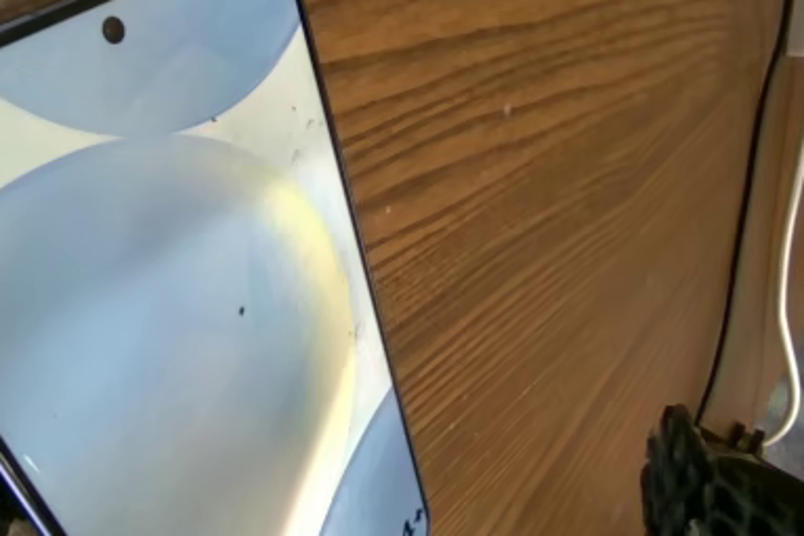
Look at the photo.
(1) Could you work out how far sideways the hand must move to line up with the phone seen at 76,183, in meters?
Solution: Left 0.035 m
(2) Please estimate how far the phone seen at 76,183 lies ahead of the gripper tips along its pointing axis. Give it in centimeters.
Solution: 1.6 cm
